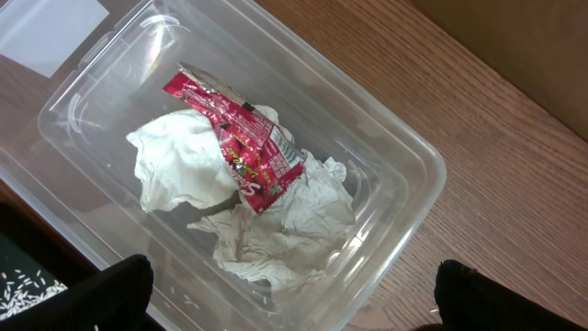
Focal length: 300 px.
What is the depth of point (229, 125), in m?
0.25
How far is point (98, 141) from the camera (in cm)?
28.9
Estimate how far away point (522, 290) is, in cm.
27.6
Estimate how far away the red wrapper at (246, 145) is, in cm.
23.9
